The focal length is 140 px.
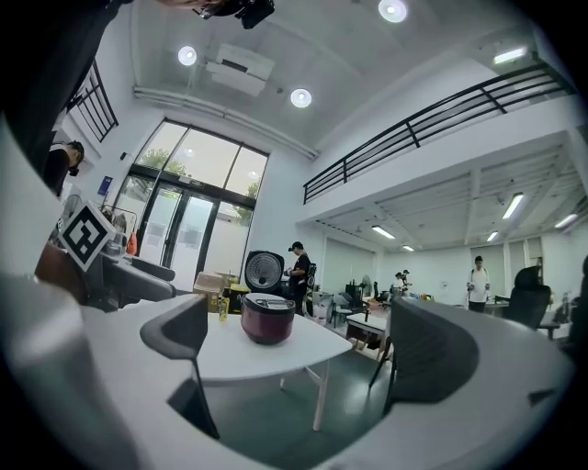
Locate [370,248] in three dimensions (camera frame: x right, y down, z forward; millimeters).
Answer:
(3228, 683, 5479)

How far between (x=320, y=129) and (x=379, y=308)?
6.639 m

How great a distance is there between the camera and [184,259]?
8.561ft

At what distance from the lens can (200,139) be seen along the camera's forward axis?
10.046 feet

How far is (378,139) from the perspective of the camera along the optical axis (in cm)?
213.6

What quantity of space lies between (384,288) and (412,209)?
177.85 inches

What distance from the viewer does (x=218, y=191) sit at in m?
3.163

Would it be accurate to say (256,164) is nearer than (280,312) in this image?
No

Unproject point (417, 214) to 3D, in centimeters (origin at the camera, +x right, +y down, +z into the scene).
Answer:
(282.4, -41.6, 257.7)

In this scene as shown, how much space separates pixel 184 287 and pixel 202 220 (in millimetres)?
1611

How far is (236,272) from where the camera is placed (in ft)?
10.417

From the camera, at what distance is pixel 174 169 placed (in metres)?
2.647

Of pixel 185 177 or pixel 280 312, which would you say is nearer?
pixel 280 312

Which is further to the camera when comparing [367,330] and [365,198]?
[365,198]

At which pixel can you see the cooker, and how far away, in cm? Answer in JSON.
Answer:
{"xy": [267, 317], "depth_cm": 52.2}

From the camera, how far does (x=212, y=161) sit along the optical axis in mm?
3196

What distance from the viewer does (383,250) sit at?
5921 mm

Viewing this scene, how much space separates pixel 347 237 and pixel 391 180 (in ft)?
11.039
